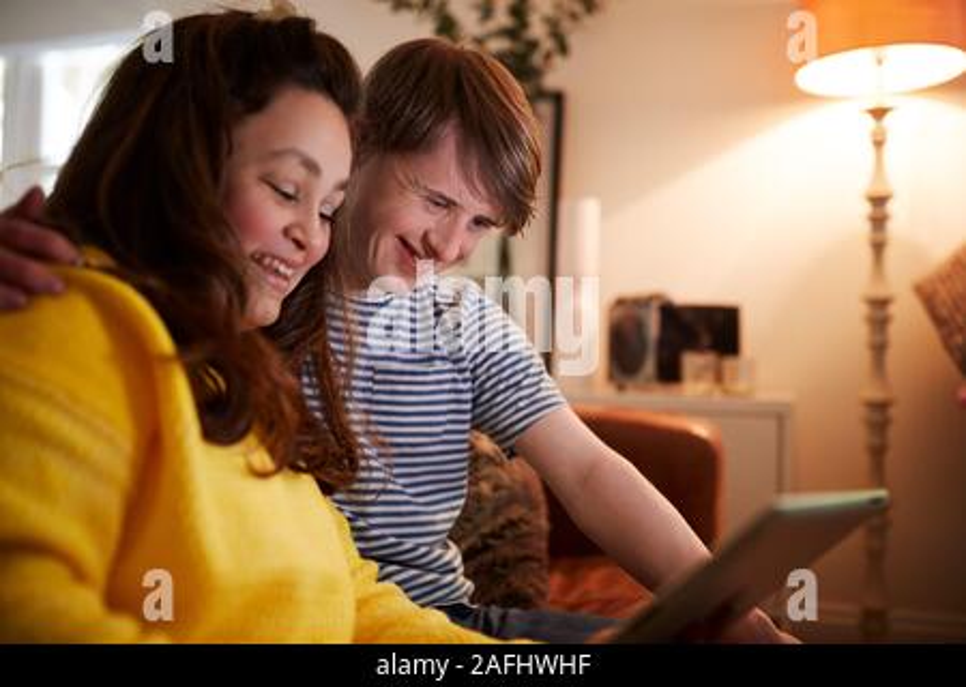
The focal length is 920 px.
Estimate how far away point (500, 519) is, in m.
1.411
